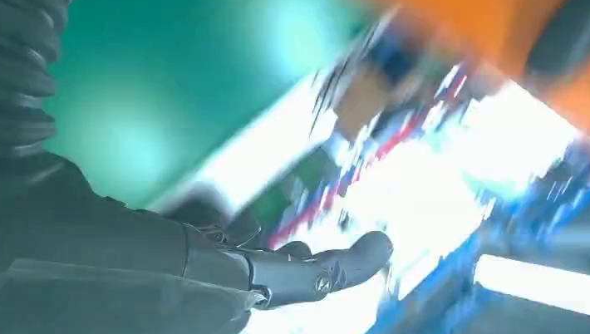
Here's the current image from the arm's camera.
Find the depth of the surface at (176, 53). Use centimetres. 43.8 cm
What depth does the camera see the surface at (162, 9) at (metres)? 0.371 m
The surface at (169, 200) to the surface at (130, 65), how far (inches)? 18.0 in
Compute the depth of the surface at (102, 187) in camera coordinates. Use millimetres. 566 mm
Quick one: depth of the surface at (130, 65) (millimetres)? 403 mm
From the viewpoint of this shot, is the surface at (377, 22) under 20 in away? No
